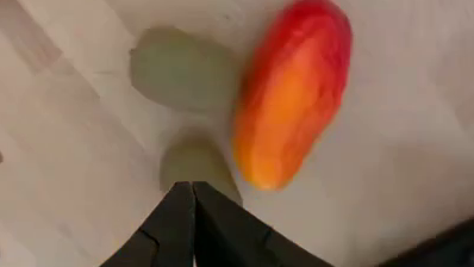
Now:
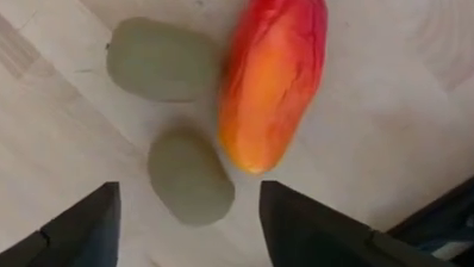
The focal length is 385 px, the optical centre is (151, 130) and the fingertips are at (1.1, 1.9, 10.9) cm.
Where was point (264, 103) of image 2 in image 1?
[283, 122]
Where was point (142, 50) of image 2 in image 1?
[166, 59]
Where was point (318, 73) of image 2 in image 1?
[339, 96]
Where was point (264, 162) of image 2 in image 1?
[276, 180]
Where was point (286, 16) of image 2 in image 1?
[312, 38]
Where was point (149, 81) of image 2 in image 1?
[170, 90]
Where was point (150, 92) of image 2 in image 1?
[169, 100]
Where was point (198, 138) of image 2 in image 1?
[212, 150]
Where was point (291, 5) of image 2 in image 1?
[318, 28]
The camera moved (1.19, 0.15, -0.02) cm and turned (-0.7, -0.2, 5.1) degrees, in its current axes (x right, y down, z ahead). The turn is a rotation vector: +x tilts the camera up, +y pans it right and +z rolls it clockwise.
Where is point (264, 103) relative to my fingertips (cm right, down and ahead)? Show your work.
Same point in image 1: (283, 122)
Lens distortion: small
Corrected for the turn = (283, 122) rotated by (0.7, 0.2, -5.1) degrees = (283, 106)
Shift in x = 283 - 264 = 19 px
Pixels from centre = 283 - 151 = 132 px
Depth = (focal length × move right - pixels from centre × move ahead) / shift = (385 × 1.19 - 132 × (-0.02)) / 19 = (458.15 - (-2.64)) / 19 = 460.79 / 19 = 24.3 cm
Right of the camera = (x - centre x) × depth / focal length = (264 - 151) × 24.3 / 385 = 7.1 cm
Down from the camera = (y - centre y) × depth / focal length = (103 - 130) × 24.3 / 385 = -1.7 cm
Offset = (right, down, depth) - fingertips = (7.1, -1.7, 24.3) - (1.1, 1.9, 10.9) = (6.0, -3.6, 13.4) cm
If I closed now, would that point be between the fingertips? no
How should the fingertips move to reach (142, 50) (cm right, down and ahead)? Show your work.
Same point in image 1: (166, 59)
Lens distortion: small
Corrected for the turn = (166, 59) rotated by (0.7, 0.2, -5.1) degrees = (161, 53)
Shift in x = 161 - 142 = 19 px
Pixels from centre = 161 - 151 = 10 px
Depth = (focal length × move right - pixels from centre × move ahead) / shift = (385 × 1.19 - 10 × (-0.02)) / 19 = (458.15 - (-0.2)) / 19 = 458.35 / 19 = 24.1 cm
Right of the camera = (x - centre x) × depth / focal length = (142 - 151) × 24.1 / 385 = -0.6 cm
Down from the camera = (y - centre y) × depth / focal length = (50 - 130) × 24.1 / 385 = -5.0 cm
Offset = (right, down, depth) - fingertips = (-0.6, -5.0, 24.1) - (1.1, 1.9, 10.9) = (-1.7, -6.9, 13.2) cm
If I closed now, would that point be between the fingertips? no
